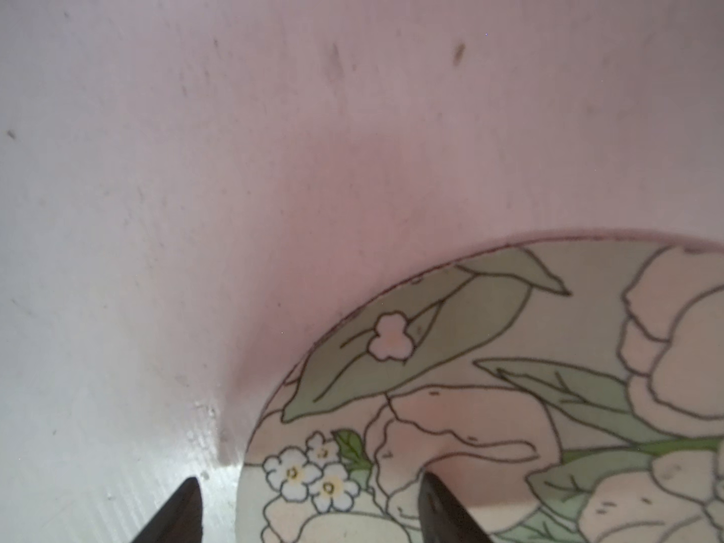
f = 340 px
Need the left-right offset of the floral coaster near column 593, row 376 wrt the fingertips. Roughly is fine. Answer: right 7 centimeters
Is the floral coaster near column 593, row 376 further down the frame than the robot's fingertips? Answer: no
